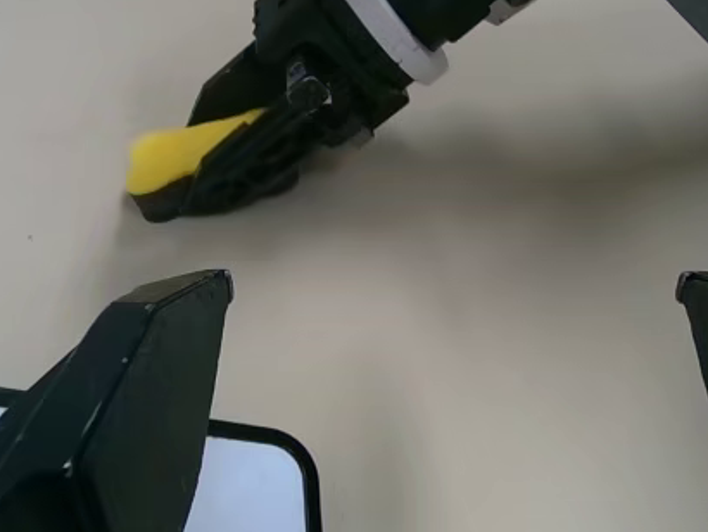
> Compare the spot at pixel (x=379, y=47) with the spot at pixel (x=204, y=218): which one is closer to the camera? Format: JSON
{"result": "spot at pixel (x=379, y=47)"}
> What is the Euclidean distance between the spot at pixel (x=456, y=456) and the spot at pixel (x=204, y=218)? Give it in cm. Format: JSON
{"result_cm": 14.0}
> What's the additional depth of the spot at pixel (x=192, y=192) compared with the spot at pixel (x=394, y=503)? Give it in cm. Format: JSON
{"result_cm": 7.3}
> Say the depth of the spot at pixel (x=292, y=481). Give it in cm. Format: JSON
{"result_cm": 17.7}
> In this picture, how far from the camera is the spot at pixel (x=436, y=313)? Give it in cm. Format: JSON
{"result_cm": 23.2}
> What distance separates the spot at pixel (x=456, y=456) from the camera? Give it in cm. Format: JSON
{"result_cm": 20.0}
